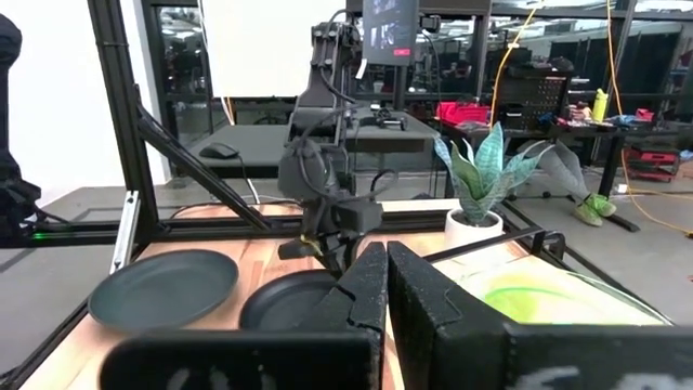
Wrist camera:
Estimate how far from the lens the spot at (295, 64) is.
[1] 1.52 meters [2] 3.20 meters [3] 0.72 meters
[2]
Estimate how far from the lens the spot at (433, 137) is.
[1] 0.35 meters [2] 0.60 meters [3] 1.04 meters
[3]
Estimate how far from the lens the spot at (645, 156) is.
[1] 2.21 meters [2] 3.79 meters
[2]
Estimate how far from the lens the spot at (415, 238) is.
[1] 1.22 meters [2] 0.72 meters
[2]
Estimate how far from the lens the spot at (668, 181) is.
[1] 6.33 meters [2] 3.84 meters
[2]
